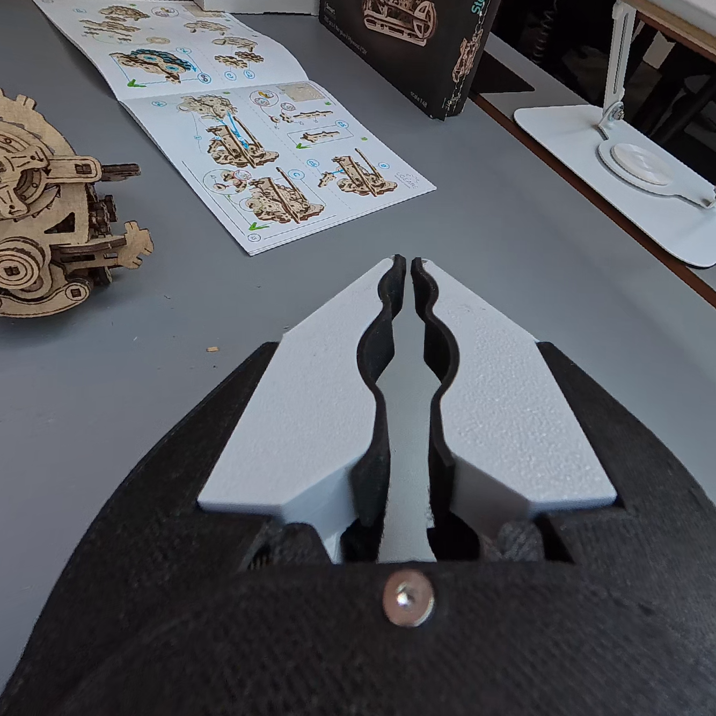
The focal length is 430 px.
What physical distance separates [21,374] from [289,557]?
0.157m

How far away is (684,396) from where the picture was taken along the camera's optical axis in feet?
0.723

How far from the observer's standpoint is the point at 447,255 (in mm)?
248

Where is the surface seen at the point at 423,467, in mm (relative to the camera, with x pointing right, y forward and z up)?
(28, 178, -42)

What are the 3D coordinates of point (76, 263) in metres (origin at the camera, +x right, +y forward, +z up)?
(-0.104, 0.176, 0.038)

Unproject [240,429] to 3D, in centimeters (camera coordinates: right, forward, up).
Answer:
(-1.9, 8.2, -1.2)

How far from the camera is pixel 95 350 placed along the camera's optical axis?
0.601ft

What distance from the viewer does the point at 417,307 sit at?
12.9cm

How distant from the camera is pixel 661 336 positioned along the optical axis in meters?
0.243

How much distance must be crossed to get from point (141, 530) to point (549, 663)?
5.5 cm

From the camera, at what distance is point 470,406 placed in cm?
8.0

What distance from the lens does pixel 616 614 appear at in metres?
0.050

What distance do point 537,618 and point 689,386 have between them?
24.2 cm

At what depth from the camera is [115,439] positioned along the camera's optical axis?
6.60 inches

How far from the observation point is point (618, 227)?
0.300 metres

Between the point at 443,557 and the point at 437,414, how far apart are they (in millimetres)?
103
